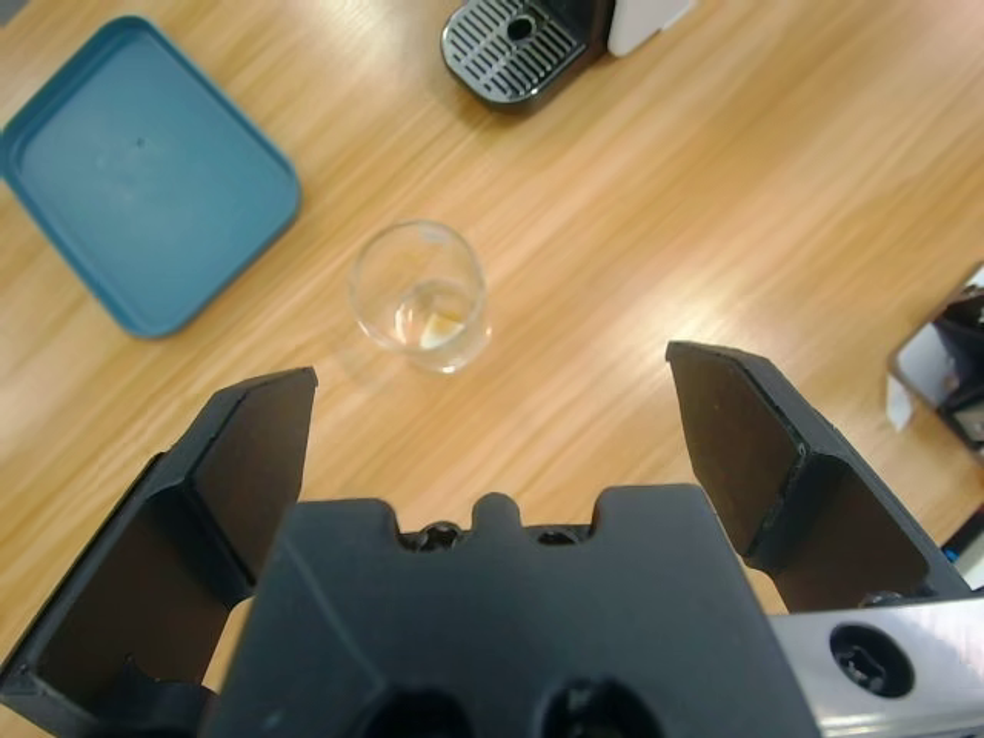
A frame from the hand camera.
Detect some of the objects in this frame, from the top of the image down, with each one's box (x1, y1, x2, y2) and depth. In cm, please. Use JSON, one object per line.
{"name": "black coffee machine", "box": [441, 0, 692, 112], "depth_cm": 30.4}
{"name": "blue tray", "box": [0, 17, 300, 337], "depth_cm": 33.7}
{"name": "clear glass cup", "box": [349, 220, 489, 374], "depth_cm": 32.1}

